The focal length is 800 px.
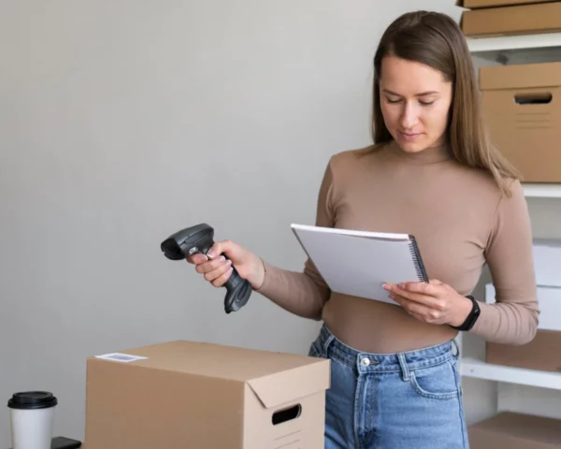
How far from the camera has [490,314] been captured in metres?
1.30

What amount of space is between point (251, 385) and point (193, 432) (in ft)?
0.42

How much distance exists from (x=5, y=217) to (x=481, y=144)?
6.61 feet

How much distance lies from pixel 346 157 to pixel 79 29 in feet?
5.02

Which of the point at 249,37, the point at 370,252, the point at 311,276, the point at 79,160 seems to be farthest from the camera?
the point at 79,160

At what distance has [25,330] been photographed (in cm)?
284

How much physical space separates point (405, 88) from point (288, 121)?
0.95 meters

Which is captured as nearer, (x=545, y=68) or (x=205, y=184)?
(x=545, y=68)

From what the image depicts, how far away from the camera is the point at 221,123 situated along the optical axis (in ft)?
7.72

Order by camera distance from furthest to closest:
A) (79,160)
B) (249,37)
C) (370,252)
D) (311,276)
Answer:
(79,160)
(249,37)
(311,276)
(370,252)

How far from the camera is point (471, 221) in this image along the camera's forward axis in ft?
4.34

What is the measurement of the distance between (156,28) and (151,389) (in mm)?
1585

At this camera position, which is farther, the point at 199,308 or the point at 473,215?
the point at 199,308

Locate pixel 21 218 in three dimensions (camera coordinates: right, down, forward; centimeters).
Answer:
(-91, -2, 283)

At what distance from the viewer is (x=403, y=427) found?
1.27 meters

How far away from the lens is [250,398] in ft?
3.46

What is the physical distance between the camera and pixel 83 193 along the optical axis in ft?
8.80

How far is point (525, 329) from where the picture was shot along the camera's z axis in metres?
1.34

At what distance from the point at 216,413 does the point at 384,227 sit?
46cm

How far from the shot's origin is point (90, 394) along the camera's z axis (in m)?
1.21

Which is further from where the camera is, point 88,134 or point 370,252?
point 88,134

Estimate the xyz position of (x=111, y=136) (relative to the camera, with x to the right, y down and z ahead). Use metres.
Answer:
(-0.55, -0.29, 2.61)

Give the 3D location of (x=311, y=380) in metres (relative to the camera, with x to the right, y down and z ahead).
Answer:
(0.05, 0.23, 1.17)
